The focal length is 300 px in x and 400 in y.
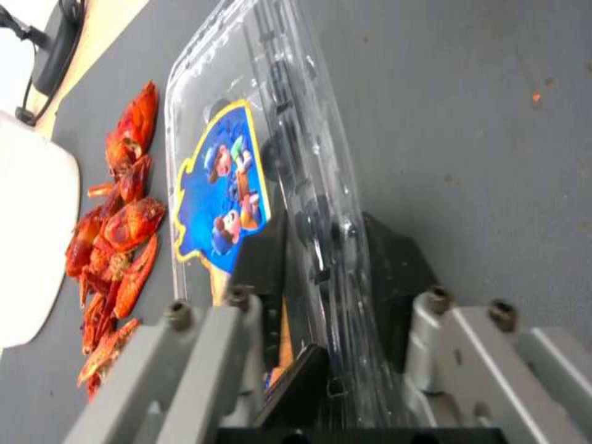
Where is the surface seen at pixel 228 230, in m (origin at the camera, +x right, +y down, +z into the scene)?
(-0.030, 0.002, 0.132)

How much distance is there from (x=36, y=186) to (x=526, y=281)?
0.419 meters

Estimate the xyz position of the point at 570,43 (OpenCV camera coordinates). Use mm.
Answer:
(99, -49, 105)

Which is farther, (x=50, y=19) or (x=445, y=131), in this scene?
(x=50, y=19)

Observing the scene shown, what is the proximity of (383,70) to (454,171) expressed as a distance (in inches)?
2.13

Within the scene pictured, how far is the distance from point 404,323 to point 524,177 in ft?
0.218

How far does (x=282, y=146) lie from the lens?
0.430ft

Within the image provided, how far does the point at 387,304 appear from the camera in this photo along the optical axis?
83 mm

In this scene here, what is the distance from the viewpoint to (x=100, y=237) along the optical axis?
0.254 m

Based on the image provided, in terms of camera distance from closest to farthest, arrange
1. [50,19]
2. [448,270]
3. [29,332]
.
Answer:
[448,270]
[29,332]
[50,19]

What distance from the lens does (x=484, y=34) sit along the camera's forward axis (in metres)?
0.123

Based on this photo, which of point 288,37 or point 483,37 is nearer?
point 483,37

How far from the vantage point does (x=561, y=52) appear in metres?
0.107

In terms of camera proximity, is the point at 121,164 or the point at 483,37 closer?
the point at 483,37

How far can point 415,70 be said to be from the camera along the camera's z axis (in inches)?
5.45

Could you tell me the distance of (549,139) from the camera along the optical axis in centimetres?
10.4

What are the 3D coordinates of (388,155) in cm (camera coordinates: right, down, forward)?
(4.3, -2.4, 13.8)

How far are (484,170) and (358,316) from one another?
0.213 feet

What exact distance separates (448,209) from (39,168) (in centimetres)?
40.2

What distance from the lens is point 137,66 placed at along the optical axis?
1.109 feet

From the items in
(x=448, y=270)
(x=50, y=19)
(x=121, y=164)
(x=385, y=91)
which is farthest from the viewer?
(x=50, y=19)

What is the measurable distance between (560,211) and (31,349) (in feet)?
1.637

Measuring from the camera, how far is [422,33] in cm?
14.0
